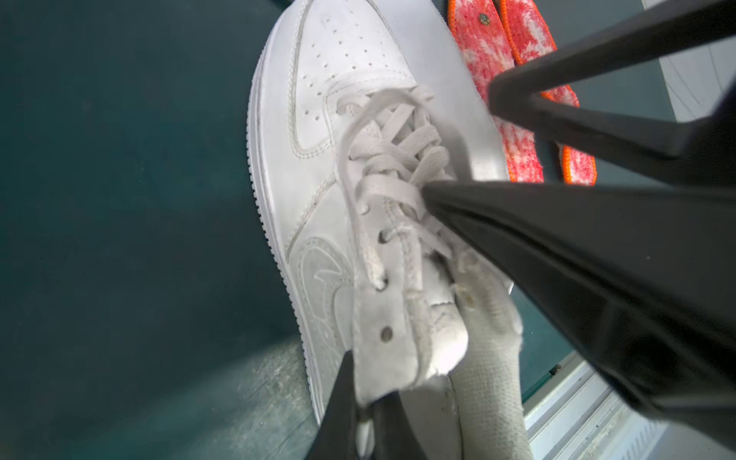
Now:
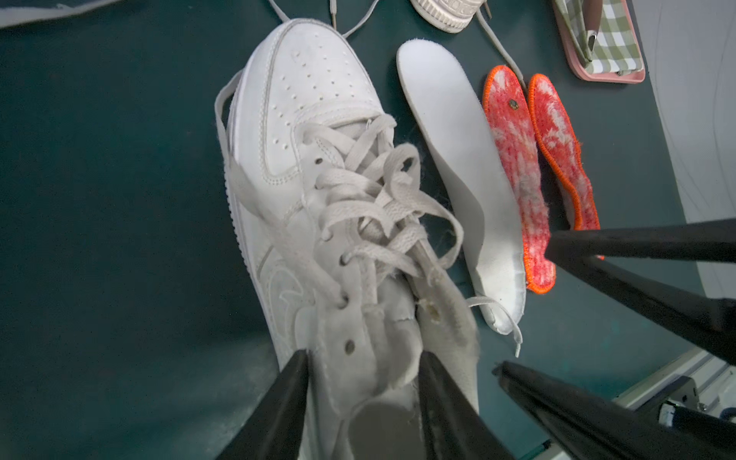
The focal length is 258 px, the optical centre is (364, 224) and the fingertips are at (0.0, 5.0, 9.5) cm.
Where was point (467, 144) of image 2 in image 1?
[438, 70]
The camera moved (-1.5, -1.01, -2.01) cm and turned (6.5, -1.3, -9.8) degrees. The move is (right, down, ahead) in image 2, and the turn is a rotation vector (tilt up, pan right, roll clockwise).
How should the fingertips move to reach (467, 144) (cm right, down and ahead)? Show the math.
Same point in image 1: (438, 70)
Lens distortion: small, but non-square pixels can throw off triangulation
Depth ≈ 22.2 cm
Right of the camera ≈ 8.8 cm
Down from the camera ≈ -6.4 cm
Offset = (right, down, depth) - fingertips = (8.8, -6.4, 22.2) - (0.0, 5.0, 9.5) = (8.8, -11.4, 12.7) cm
Between the fingers? no
